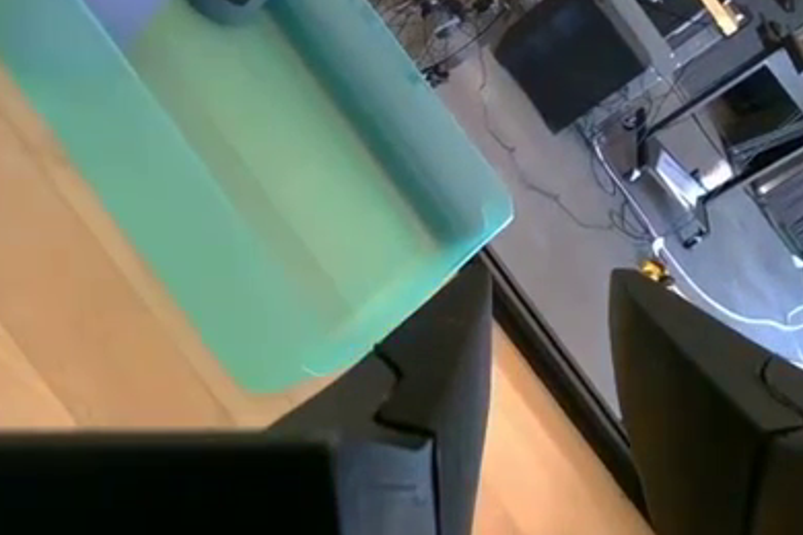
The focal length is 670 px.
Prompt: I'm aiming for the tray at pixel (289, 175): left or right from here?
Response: It's left for the tray at pixel (289, 175).

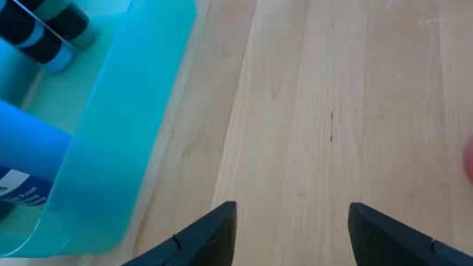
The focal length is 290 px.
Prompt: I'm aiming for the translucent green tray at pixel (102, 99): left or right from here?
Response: It's left for the translucent green tray at pixel (102, 99).

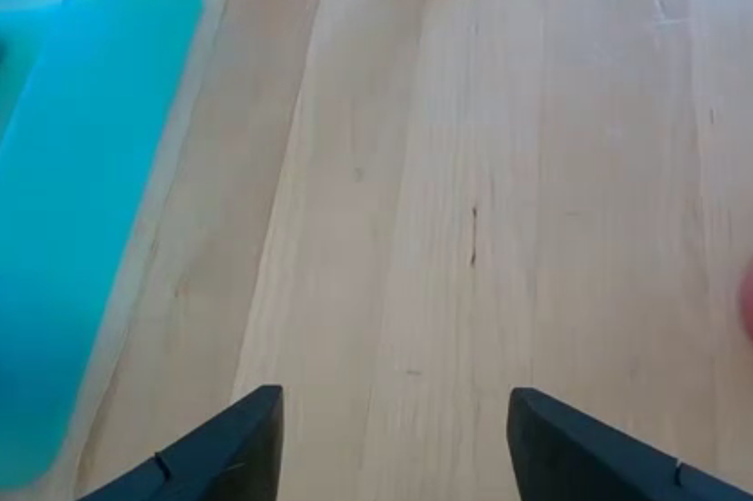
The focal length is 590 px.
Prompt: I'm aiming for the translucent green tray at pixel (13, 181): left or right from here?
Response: It's left for the translucent green tray at pixel (13, 181).

